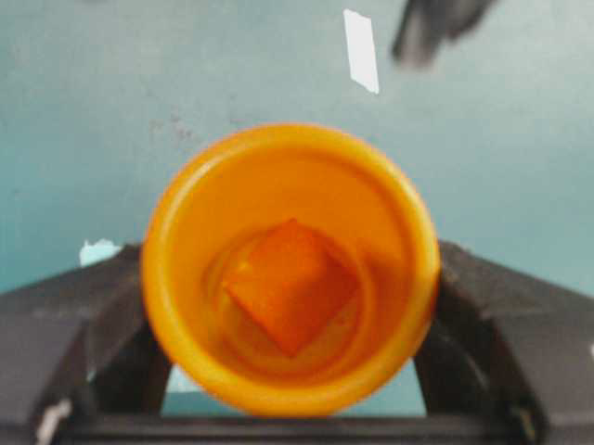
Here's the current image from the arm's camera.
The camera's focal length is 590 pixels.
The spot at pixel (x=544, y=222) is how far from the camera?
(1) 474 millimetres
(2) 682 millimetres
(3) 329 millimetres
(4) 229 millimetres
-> (4) 229 millimetres
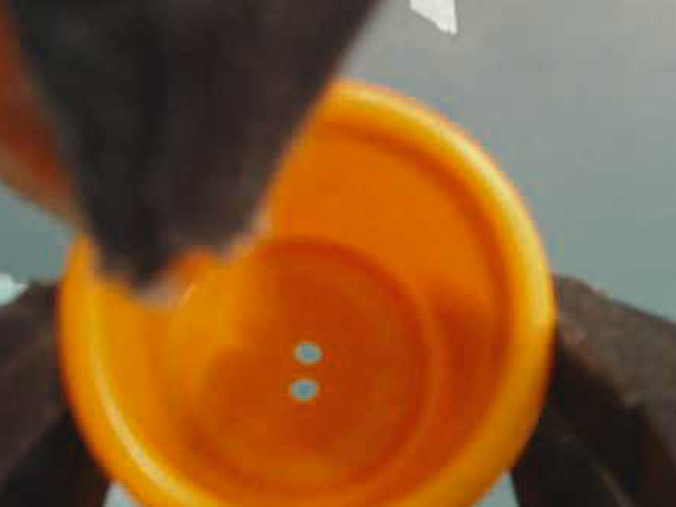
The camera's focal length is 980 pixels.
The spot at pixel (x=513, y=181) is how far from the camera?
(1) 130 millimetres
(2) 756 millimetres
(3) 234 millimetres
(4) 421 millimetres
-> (3) 234 millimetres
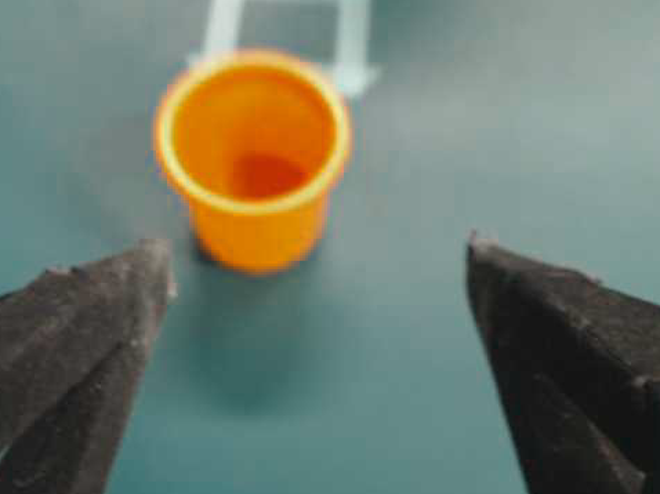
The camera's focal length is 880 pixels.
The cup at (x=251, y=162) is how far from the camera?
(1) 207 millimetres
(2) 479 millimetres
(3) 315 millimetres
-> (3) 315 millimetres
